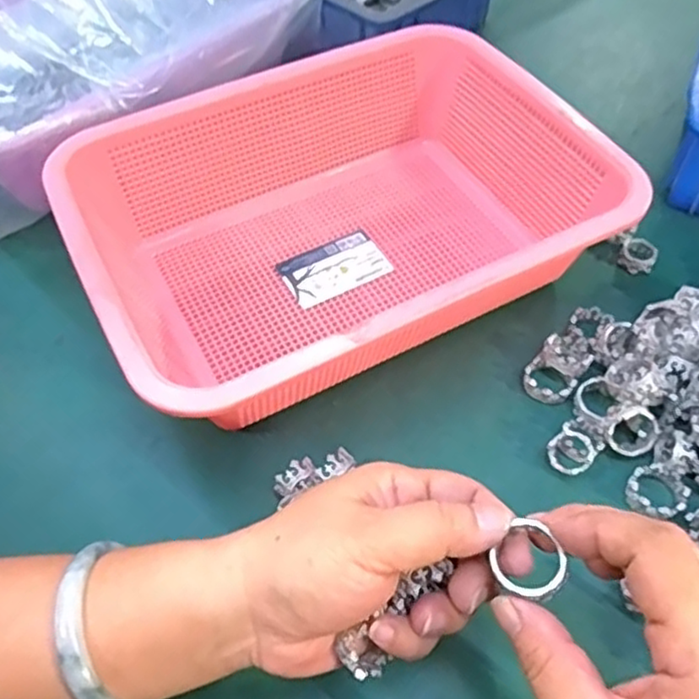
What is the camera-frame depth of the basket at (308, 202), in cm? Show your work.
Edge pixels: (125, 377), (617, 145)
Physical size across the view ~ 33.6 cm
Size in the image = sqrt((617 - 125)**2 + (377 - 145)**2) = 544 px
Focal length ~ 670 px
Depth = focal length * physical size / size in the image = 670 * 33.6 / 544 = 41.4 cm
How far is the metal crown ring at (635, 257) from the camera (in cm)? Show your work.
Edge pixels: (618, 254), (658, 254)
Physical size across the view ~ 2.6 cm
Size in the image = 658 - 618 = 40 px
Depth = focal length * physical size / size in the image = 670 * 2.6 / 40 = 43.5 cm
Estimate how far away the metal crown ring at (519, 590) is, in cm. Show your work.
Edge pixels: (527, 517), (527, 600)
Physical size across the view ~ 3.0 cm
Size in the image = 600 - 517 = 83 px
Depth = focal length * physical size / size in the image = 670 * 3.0 / 83 = 24.2 cm
